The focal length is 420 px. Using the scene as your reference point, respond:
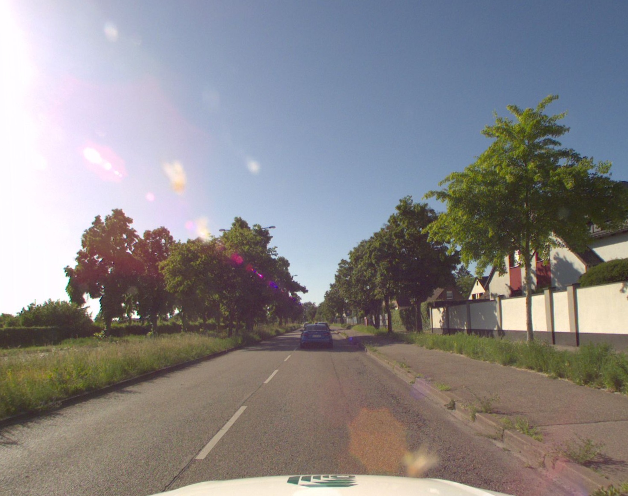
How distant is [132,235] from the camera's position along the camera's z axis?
46.3m

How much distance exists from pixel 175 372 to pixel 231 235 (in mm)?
23124

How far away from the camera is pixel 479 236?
11.0m

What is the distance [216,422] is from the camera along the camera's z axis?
6.30m

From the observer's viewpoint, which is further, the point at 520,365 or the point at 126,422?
the point at 520,365

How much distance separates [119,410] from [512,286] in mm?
24772

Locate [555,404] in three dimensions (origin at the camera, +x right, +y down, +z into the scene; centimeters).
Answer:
(374, 237, 612)

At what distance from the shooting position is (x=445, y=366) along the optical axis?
1161cm

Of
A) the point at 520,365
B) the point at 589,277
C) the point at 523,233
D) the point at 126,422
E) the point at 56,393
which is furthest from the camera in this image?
the point at 589,277

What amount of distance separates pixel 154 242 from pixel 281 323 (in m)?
29.3

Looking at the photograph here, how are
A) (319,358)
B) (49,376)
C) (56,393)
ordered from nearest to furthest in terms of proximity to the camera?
(56,393), (49,376), (319,358)

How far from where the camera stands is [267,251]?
34.9 metres

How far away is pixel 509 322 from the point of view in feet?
62.5

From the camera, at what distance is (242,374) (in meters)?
12.7

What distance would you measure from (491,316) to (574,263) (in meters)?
4.80

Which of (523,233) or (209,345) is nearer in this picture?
(523,233)

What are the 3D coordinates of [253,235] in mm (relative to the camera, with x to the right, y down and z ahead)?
(-5508, -920, 38254)

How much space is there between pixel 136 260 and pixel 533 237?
43892 millimetres

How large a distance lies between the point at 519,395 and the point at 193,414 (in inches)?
225

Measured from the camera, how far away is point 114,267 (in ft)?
140

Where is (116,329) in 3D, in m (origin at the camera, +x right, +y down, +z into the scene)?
(-27.73, 11.30, 57.40)

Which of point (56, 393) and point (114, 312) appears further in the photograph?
point (114, 312)

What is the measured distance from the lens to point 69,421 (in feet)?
22.0
